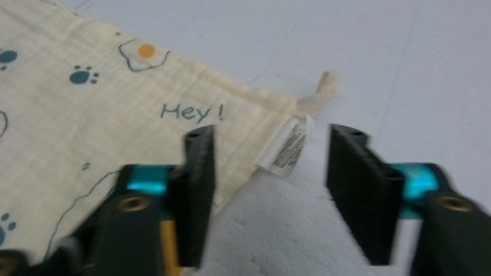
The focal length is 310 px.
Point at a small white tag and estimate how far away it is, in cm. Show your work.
Pixel: (279, 158)
Edges: (277, 137), (301, 149)
Apparent size = √((301 - 277)² + (149 - 137)²) = 27 px
True size ≈ 1.3 cm
Distance = focal length · true size / apparent size = 310 · 1.3 / 27 = 14.9 cm
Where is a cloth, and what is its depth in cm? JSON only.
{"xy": [71, 100], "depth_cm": 16.2}
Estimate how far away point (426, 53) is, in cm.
19.9
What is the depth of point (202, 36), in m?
0.196
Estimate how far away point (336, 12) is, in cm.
21.8
